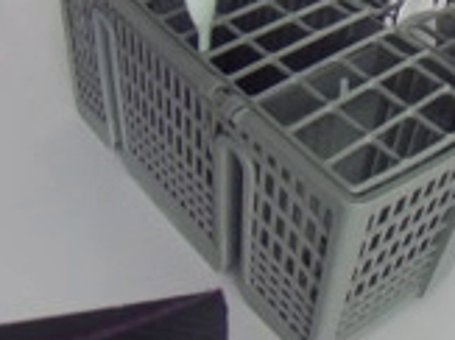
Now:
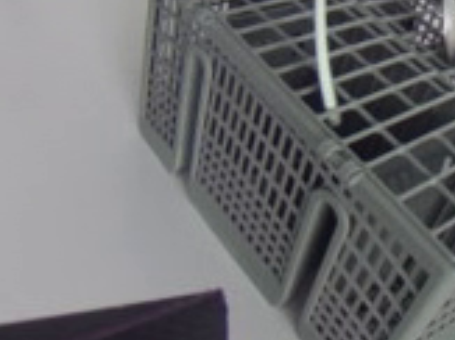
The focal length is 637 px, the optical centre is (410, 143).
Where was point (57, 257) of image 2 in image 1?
[0, 251]
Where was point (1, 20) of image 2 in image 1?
out of view
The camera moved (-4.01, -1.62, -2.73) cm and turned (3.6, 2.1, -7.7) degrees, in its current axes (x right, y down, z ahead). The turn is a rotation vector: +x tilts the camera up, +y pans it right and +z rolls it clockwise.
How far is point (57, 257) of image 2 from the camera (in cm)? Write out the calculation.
Same point in image 1: (0, 251)
Lens distortion: too large to triangulate
Estimated depth ≈ 27.7 cm
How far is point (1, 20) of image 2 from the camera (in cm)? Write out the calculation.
Same point in image 1: out of view, so can't triangulate
Estimated depth ≈ 38.1 cm
